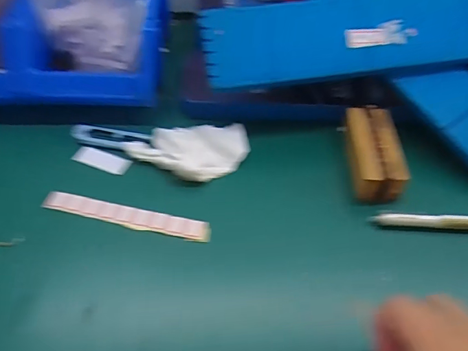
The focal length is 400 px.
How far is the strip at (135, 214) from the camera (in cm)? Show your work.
Edge pixels: (44, 199), (210, 234)
Physical size ~ 14.3 cm
Size in pixels = sqrt((210 - 44)**2 + (234 - 199)**2) = 170 px
Depth = focal length * physical size / size in pixels = 400 * 14.3 / 170 = 33.6 cm
